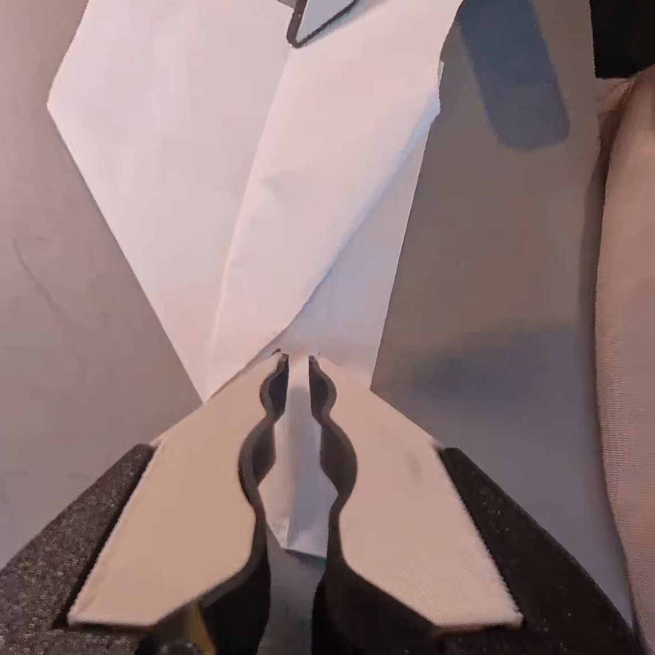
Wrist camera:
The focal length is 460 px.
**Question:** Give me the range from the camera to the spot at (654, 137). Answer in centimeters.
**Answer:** It's about 23.3 cm away.

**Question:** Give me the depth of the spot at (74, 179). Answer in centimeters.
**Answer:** Roughly 16.9 cm.

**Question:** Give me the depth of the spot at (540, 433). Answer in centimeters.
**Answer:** About 19.2 cm from the camera.

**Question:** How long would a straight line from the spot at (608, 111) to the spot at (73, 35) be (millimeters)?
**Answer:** About 259 mm apart.

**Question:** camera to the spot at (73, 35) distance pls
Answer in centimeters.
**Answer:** Depth: 18.8 cm.

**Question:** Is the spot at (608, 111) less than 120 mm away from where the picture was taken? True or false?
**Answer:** false

